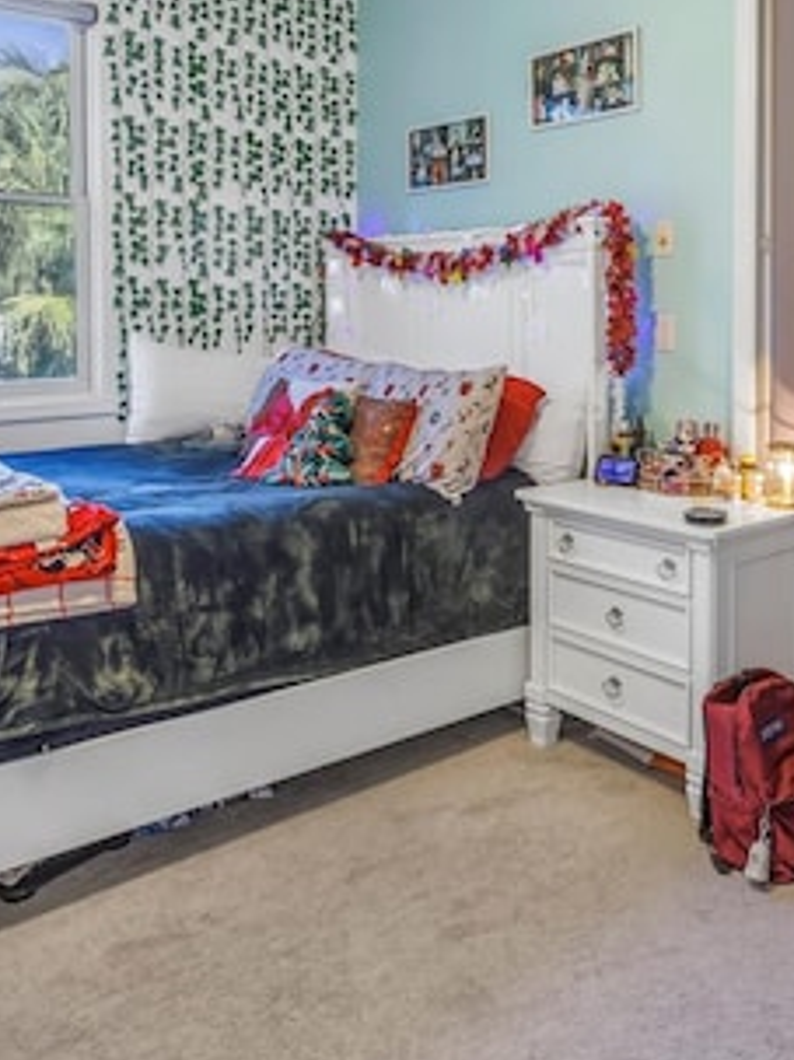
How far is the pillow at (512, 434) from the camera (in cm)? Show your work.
Opposite edges: (520, 376), (490, 481)
Actual size ≈ 31.7 cm
Size in the image = √((520 − 490)² + (481 − 376)²) = 109 px
Focal length ≈ 1030 px
Distance = focal length × actual size / size in the image = 1030 × 31.7 / 109 = 299.6 cm
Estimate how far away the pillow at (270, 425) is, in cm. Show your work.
Opposite edges: (287, 383), (237, 476)
Actual size ≈ 31.0 cm
Size in the image = √((287 − 237)² + (476 − 383)²) = 106 px
Distance = focal length × actual size / size in the image = 1030 × 31.0 / 106 = 301.2 cm
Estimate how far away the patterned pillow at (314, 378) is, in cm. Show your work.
Opposite edges: (253, 391), (371, 364)
Actual size ≈ 38.3 cm
Size in the image = √((371 − 253)² + (391 − 364)²) = 121 px
Distance = focal length × actual size / size in the image = 1030 × 38.3 / 121 = 326.0 cm
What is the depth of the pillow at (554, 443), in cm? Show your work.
Opposite edges: (550, 390), (550, 483)
Actual size ≈ 27.3 cm
Size in the image = 483 − 390 = 93 px
Distance = focal length × actual size / size in the image = 1030 × 27.3 / 93 = 302.4 cm
